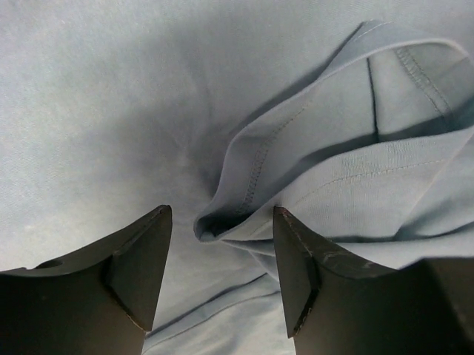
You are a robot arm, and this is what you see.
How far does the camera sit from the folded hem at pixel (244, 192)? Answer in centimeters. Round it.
15 centimeters

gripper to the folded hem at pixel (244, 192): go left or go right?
Right

